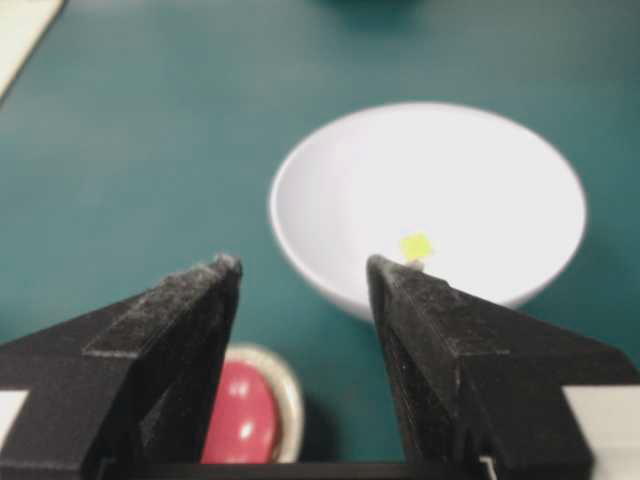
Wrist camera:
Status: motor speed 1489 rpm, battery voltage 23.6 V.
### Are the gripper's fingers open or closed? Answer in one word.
Open

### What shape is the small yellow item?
The small yellow item is roughly square.

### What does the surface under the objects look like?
The objects are on a plain, dark teal-green surface.

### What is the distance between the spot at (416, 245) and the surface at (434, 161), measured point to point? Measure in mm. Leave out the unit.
57

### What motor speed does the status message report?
The reported motor speed is 1489 rpm.

